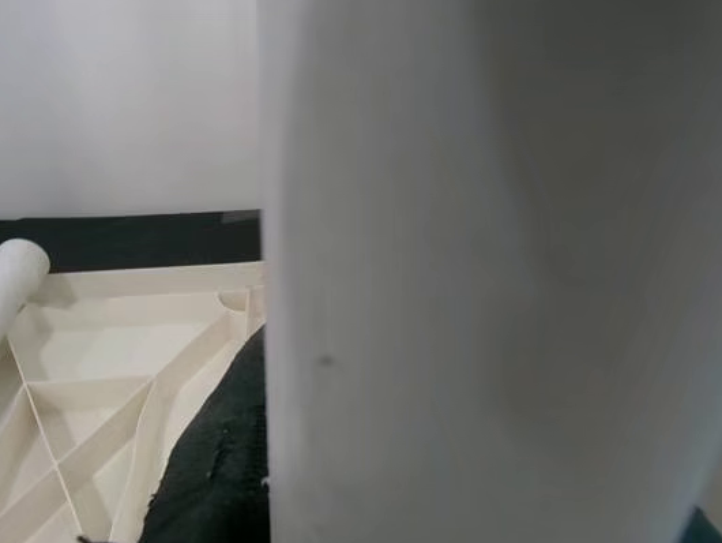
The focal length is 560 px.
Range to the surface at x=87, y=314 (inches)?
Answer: 19.3 inches
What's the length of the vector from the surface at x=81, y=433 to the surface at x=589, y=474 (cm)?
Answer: 40.9 centimeters
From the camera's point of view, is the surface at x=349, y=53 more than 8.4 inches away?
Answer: no
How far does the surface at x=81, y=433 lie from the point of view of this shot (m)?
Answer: 0.396 meters
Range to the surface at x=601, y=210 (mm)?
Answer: 62 millimeters
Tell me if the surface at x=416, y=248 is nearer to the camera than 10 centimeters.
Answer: yes
